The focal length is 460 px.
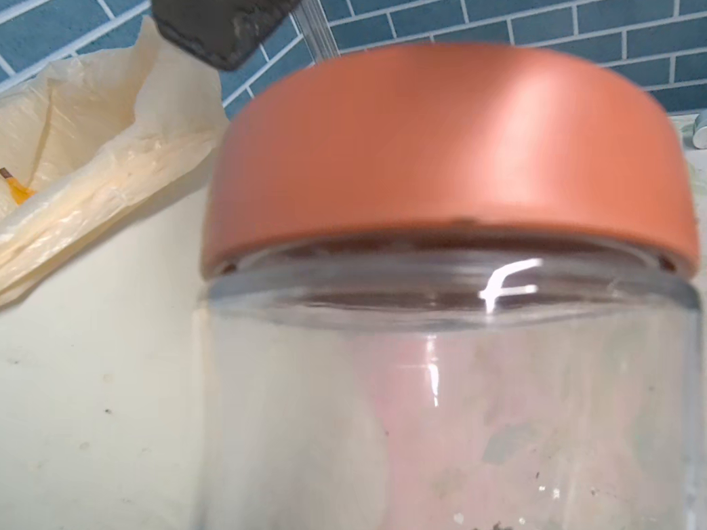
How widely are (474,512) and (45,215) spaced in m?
0.161

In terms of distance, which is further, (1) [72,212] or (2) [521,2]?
(2) [521,2]

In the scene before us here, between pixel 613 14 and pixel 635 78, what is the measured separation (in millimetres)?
89

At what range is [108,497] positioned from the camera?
0.179 m

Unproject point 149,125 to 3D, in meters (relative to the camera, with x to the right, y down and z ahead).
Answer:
(-0.075, -0.049, 0.202)

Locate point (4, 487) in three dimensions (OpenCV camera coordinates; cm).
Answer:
(-11.1, 6.9, 17.0)

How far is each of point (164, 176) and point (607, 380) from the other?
0.589ft

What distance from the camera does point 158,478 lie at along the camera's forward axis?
0.180 metres

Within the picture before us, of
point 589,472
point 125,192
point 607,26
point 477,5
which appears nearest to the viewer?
point 589,472

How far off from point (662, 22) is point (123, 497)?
726 mm

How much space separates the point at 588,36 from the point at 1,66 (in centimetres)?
66.5

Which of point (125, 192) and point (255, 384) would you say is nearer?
point (255, 384)

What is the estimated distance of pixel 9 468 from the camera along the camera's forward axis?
0.169 meters

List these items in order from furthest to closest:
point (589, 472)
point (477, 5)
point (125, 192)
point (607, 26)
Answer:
point (477, 5) → point (607, 26) → point (125, 192) → point (589, 472)

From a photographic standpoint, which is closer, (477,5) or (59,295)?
(59,295)

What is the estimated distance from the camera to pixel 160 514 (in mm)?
180

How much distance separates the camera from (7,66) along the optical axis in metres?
0.515

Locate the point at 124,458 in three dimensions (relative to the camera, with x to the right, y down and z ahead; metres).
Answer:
(-0.079, 0.066, 0.178)

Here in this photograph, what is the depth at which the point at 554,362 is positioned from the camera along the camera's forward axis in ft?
0.167

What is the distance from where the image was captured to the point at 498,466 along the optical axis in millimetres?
51

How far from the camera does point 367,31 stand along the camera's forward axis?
0.794m

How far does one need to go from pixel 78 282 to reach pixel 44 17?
476 millimetres

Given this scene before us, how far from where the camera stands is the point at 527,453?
0.050m
